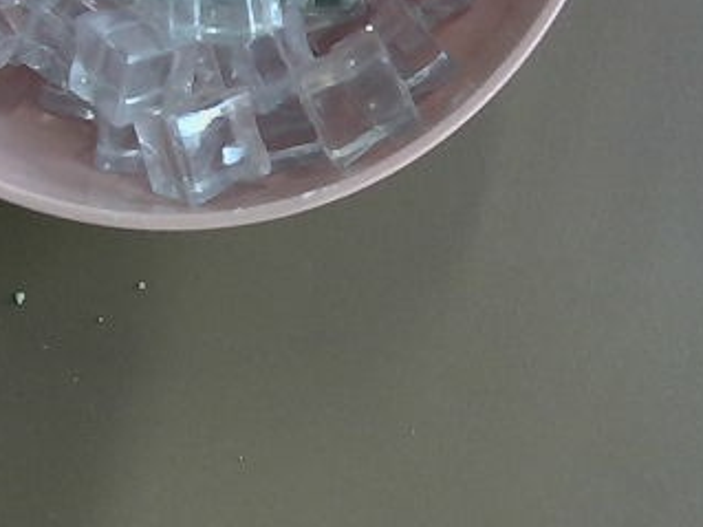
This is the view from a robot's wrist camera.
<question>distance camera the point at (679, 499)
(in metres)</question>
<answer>0.322 metres</answer>
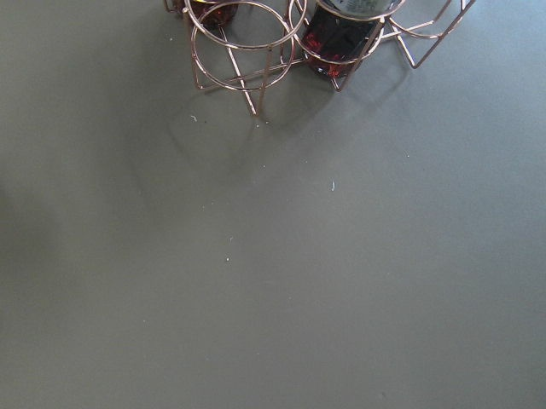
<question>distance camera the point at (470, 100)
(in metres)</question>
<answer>0.420 metres</answer>
